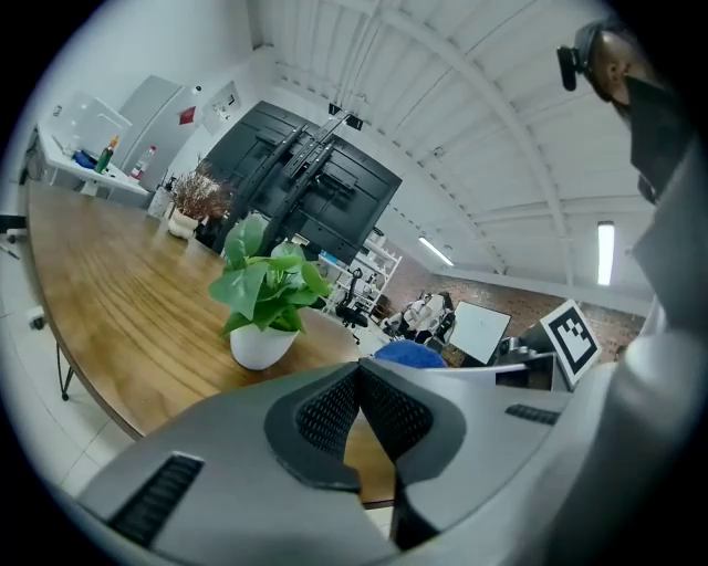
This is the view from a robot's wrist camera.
(1) In the actual world, the white flower pot located at 262,346 is how far from pixel 502,269, in meters?
Solution: 4.44 meters
(2) Looking at this photo, is the white flower pot located at 262,346 farther from the camera than pixel 460,362?
Solution: no
(3) Could you estimate how far pixel 306,349 is from the camera, in meters?
Solution: 0.35 meters
(4) Is it pixel 475,242 or pixel 334,227 that's closer to the camera?
Solution: pixel 334,227
